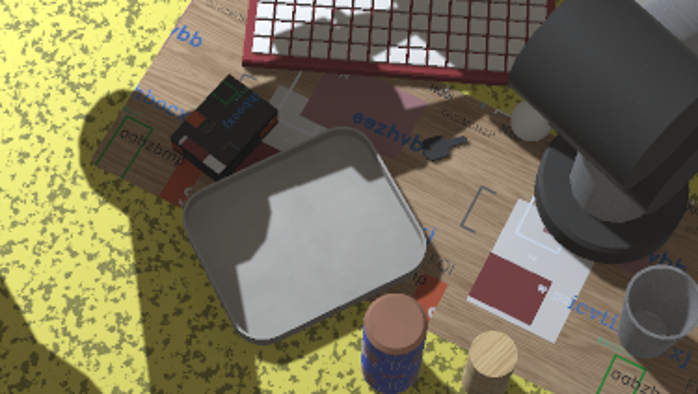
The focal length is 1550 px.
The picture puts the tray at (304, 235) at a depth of 1.4 m.
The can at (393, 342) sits 1.3 m from the camera.
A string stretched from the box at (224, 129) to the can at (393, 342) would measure 0.3 m.
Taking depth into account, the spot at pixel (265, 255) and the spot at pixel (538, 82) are 0.4 m apart.
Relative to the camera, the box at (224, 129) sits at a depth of 1.5 m.
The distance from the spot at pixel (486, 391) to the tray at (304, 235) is 0.2 m.
